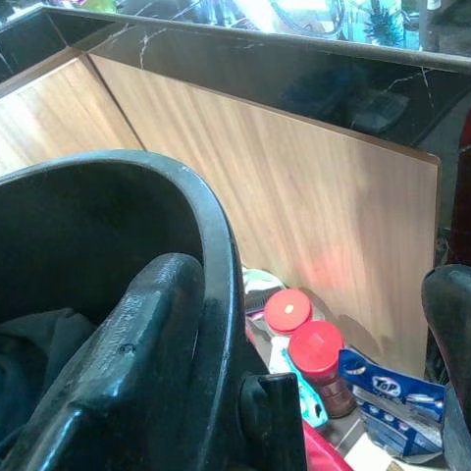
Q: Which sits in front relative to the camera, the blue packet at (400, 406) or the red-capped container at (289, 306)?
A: blue packet
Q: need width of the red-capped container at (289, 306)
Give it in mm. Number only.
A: 107
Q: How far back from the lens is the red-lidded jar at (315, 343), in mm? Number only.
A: 817
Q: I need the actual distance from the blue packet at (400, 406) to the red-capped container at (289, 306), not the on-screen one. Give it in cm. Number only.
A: 29.8
